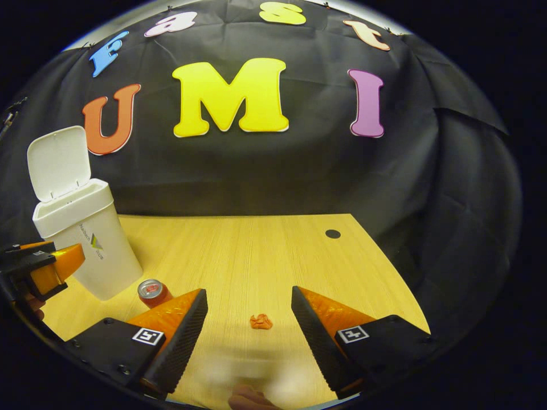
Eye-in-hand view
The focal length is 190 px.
pixel (x=287, y=188) depth from viewpoint	0.643 m
pixel (x=257, y=347) depth (from camera)	0.245 m
viewer distance to pixel (x=219, y=319)	0.301 m
camera depth of pixel (x=221, y=309)	0.327 m
pixel (x=392, y=206) / pixel (x=287, y=188) distance	0.499 m
distance from pixel (x=219, y=319) to pixel (x=179, y=243)	0.331 m
